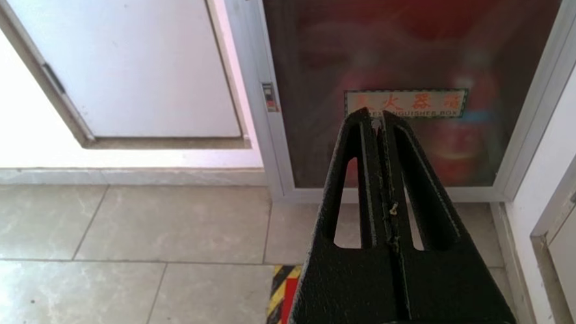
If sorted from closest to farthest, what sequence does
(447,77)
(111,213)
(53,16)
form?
(447,77), (53,16), (111,213)

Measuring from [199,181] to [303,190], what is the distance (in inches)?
18.22

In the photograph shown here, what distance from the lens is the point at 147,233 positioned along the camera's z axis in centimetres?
144.8

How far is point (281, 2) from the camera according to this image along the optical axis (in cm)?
79.1

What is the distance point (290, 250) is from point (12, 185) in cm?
105.6

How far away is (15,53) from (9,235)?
0.634 meters

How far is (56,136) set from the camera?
1449 millimetres

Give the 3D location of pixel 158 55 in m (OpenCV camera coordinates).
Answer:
(-0.348, -0.291, 1.192)

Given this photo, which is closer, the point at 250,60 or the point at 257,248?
the point at 250,60

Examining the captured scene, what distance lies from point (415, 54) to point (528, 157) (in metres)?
0.445

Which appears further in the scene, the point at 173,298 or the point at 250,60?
the point at 173,298

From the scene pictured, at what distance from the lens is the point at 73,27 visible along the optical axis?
1.154m

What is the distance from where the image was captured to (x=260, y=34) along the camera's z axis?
849 mm

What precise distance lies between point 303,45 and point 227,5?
16.5 cm

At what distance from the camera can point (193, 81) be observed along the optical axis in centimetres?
124.8

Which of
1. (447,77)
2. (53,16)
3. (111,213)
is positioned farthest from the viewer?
(111,213)

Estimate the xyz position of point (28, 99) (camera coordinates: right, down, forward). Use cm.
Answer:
(-75.2, -18.7, 133.1)

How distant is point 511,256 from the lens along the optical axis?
45.25 inches

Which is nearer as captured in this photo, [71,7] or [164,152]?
[71,7]

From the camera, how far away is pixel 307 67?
899 millimetres

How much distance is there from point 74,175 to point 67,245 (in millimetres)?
253

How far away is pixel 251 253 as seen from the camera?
1.351 m

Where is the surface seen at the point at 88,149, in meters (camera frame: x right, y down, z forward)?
(-0.642, -0.045, 1.475)
